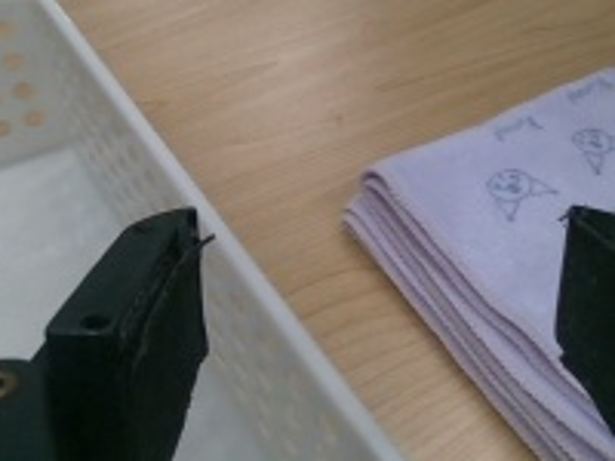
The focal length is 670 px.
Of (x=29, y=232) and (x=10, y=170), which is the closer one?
(x=29, y=232)

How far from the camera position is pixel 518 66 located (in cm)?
39.4

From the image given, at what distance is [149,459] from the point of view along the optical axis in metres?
0.076

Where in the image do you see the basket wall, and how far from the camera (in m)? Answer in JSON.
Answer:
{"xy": [247, 311], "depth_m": 0.188}

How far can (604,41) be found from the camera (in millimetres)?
415

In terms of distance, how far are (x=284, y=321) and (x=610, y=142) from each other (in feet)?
0.683

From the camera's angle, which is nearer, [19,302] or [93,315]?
[93,315]

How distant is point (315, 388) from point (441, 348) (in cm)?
11.1

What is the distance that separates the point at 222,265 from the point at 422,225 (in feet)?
0.330

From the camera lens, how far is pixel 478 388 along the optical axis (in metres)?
0.250

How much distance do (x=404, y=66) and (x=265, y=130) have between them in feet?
0.328

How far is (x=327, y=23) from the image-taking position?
1.382 feet

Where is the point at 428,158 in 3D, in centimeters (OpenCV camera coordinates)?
(5.3, -3.2, 29.0)

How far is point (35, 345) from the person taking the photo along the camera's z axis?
259 mm

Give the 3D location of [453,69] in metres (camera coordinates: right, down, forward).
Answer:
(0.086, -0.095, 0.391)

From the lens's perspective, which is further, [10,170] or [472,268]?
[10,170]

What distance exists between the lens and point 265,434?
21.7 cm

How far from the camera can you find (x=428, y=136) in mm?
349
